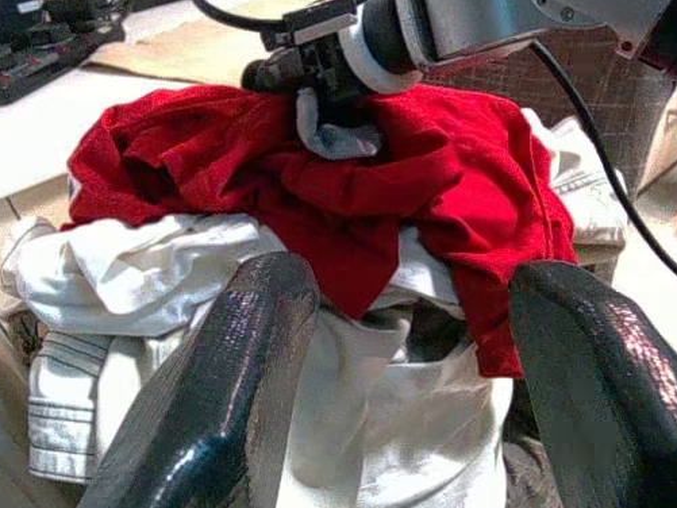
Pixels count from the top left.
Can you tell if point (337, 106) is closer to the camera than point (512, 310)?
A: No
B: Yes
A

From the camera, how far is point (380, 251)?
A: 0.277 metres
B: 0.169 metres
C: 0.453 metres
A

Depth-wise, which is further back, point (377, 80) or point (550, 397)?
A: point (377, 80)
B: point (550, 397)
A

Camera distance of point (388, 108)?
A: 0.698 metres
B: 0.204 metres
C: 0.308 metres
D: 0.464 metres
C

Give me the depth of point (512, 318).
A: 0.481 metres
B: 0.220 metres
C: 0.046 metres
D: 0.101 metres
D

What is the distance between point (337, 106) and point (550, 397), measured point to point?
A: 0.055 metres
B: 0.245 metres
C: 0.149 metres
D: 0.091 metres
B

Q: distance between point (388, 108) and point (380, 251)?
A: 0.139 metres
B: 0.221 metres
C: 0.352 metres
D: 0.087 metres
D

